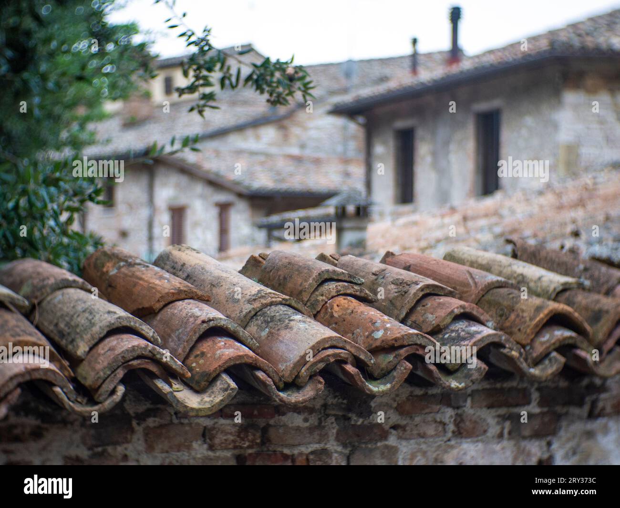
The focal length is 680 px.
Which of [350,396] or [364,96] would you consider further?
[364,96]

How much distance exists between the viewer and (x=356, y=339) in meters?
2.34

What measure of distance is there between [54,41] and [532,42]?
9.08 meters

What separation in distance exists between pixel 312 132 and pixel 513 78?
7938 millimetres

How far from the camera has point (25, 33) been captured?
5.29 m

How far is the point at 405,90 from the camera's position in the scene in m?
14.0

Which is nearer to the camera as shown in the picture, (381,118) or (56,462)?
(56,462)

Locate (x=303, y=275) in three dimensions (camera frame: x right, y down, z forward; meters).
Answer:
(-0.03, 0.08, 2.60)

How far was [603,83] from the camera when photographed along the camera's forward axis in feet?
38.9

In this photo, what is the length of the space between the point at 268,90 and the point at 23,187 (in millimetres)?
1459

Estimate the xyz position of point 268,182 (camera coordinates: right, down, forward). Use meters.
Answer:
(-1.04, -1.78, 16.97)

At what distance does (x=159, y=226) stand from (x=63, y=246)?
15675mm

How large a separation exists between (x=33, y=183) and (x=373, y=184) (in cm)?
1296

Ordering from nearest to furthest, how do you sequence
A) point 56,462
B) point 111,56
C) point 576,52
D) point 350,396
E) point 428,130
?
point 56,462
point 350,396
point 111,56
point 576,52
point 428,130

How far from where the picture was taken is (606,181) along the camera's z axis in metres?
7.54

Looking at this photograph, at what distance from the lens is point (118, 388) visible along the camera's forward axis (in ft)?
6.30

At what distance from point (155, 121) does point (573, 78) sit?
14.5 metres

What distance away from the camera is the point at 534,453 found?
2818 millimetres

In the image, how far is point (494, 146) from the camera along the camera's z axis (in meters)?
13.7

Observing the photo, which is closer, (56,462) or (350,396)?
(56,462)

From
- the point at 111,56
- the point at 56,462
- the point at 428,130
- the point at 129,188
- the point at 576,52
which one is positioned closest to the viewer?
the point at 56,462

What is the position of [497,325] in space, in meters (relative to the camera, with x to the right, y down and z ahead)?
(0.74, 0.28, 2.66)

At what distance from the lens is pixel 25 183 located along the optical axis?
3764mm
